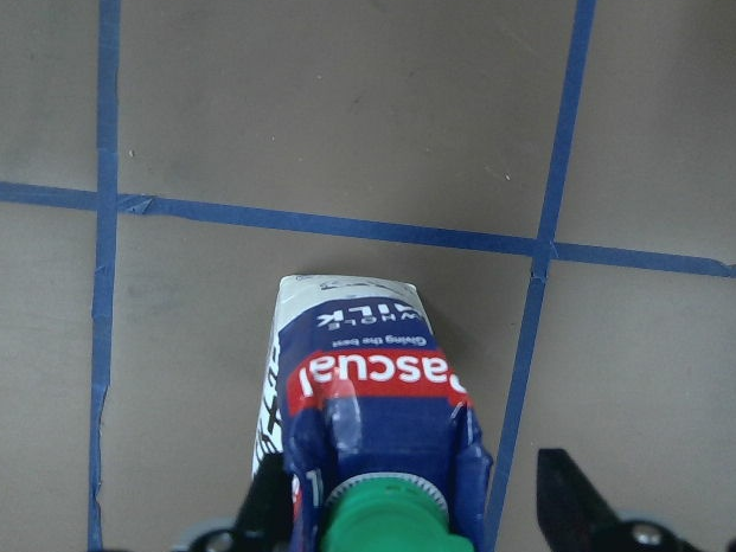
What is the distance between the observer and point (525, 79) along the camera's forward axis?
0.29 metres

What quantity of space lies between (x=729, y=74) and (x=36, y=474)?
448mm

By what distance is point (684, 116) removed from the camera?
30.0 centimetres

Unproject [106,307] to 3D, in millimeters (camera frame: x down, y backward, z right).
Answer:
(17, -299, -142)

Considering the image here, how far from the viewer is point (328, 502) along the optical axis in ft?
0.43

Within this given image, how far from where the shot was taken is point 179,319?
304 millimetres

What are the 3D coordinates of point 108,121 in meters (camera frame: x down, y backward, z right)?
(-0.078, -0.279, -0.131)

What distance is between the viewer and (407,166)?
11.61 inches

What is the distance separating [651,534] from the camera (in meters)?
0.10

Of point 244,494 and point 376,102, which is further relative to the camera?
point 244,494

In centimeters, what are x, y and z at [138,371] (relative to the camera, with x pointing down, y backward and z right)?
(5.3, -30.8, -12.8)

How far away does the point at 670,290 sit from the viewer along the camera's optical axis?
12.65 inches

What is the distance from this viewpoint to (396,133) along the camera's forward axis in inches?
11.45

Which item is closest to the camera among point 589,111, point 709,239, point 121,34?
point 121,34

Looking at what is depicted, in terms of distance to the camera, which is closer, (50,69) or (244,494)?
(50,69)

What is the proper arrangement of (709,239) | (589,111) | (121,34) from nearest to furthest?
(121,34) → (589,111) → (709,239)

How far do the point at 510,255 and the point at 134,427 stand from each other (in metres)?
0.23

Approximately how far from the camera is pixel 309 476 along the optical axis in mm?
126

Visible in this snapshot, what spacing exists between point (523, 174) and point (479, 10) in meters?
0.09

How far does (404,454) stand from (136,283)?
0.702 feet

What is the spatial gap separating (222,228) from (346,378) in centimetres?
17.6

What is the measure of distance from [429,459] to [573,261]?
0.21 meters

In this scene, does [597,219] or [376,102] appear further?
[597,219]
